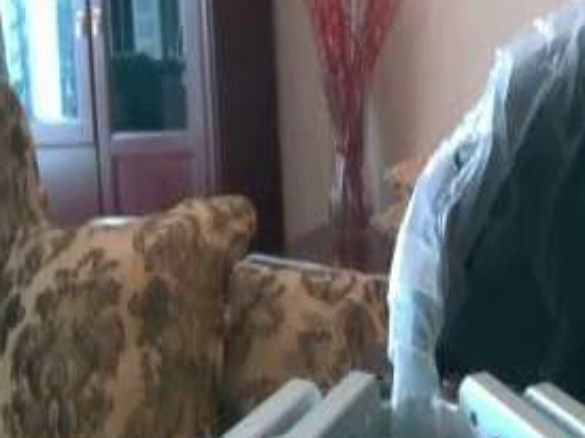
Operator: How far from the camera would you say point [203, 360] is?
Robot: around 3.1 feet
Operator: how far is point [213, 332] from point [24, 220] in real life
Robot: around 1.5 feet
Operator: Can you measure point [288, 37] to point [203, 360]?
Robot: around 5.4 feet
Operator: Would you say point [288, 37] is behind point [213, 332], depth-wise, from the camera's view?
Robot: yep
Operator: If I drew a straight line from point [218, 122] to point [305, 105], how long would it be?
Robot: around 1.3 feet
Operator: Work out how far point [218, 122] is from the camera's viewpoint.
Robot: around 7.1 feet
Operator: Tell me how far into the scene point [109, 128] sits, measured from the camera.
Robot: around 7.7 feet
